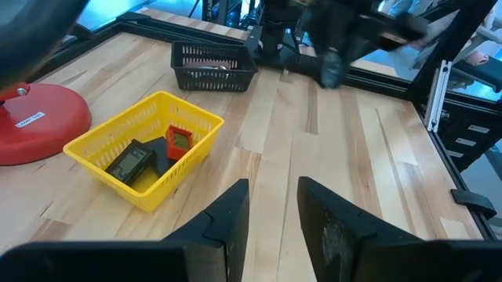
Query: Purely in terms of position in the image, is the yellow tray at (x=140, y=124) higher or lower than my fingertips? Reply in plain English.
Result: The yellow tray at (x=140, y=124) is higher in the image.
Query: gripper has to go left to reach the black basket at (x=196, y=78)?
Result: yes
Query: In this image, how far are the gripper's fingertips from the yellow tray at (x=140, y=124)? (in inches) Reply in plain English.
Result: Straight-line range from the fingertips to the yellow tray: 11.6 inches.
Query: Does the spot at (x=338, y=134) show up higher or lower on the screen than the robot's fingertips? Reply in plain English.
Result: In the picture, the spot at (x=338, y=134) appears higher than the robot's fingertips.
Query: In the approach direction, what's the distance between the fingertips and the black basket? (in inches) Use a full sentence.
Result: Looking down the gripper's axis, the fingertips are behind the black basket by 14.7 inches.
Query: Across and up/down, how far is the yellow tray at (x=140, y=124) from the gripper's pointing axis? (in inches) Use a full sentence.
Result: The sideways and vertical offset from the gripper's axis to the yellow tray at (x=140, y=124) is 6.6 inches to the left and 1.5 inches down.
